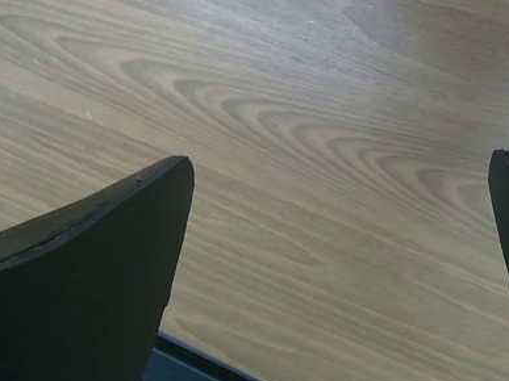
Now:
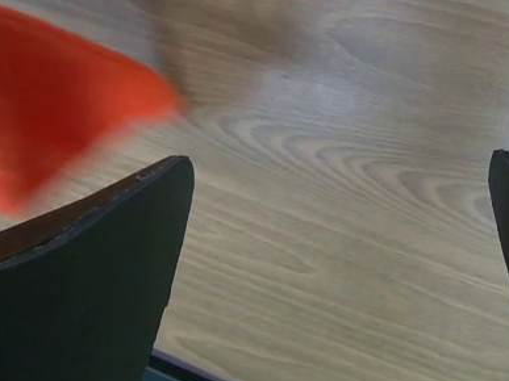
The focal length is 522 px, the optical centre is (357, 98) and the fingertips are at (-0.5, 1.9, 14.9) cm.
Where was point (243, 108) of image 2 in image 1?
[249, 90]
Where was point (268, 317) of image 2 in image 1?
[272, 307]
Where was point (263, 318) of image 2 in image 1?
[267, 308]
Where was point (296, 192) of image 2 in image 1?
[305, 183]
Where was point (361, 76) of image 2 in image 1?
[380, 63]
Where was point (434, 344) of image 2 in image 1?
[446, 347]
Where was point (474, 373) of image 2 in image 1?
[487, 379]
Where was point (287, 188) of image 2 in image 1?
[295, 178]
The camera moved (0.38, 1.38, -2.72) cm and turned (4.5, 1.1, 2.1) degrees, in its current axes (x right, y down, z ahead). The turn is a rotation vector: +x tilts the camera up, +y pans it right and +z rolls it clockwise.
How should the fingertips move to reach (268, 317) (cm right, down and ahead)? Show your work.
Match in image 1: (272, 307)
Lens distortion: small
With the camera's turn undone = (272, 307) rotated by (-4.5, -1.1, -2.1) degrees = (267, 360)
Disparity in y = 360 − 317 = 43 px
Pixels from centre = 360 − 98 = 262 px
Depth = (focal length × move down − pixels from centre × move ahead) ÷ disparity = (522 × 1.38 − 262 × (-2.72)) ÷ 43 = (720.36 − (-712.64)) ÷ 43 = 1433 ÷ 43 = 33.3 cm
Right of the camera = (x − centre x) × depth ÷ focal length = (268 − 357) × 33.3 ÷ 522 = -5.7 cm
Down from the camera = (y − centre y) × depth ÷ focal length = (317 − 98) × 33.3 ÷ 522 = 14.0 cm
From the fingertips = (right, down, depth) − fingertips = (-5.7, 14.0, 33.3) − (-0.5, 1.9, 14.9) = (-5.2, 12.1, 18.4) cm
Would closing now pinch that exact spot? no
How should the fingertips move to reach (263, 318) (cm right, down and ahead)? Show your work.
Match in image 1: (267, 308)
Lens distortion: small
With the camera's turn undone = (267, 308) rotated by (-4.5, -1.1, -2.1) degrees = (262, 362)
Disparity in y = 362 − 318 = 44 px
Pixels from centre = 362 − 98 = 264 px
Depth = (focal length × move down − pixels from centre × move ahead) ÷ disparity = (522 × 1.38 − 264 × (-2.72)) ÷ 44 = (720.36 − (-718.08)) ÷ 44 = 1438.44 ÷ 44 = 32.7 cm
Right of the camera = (x − centre x) × depth ÷ focal length = (263 − 357) × 32.7 ÷ 522 = -5.9 cm
Down from the camera = (y − centre y) × depth ÷ focal length = (318 − 98) × 32.7 ÷ 522 = 13.8 cm
From the fingertips = (right, down, depth) − fingertips = (-5.9, 13.8, 32.7) − (-0.5, 1.9, 14.9) = (-5.4, 11.9, 17.8) cm
Would closing now pinch that exact spot? no
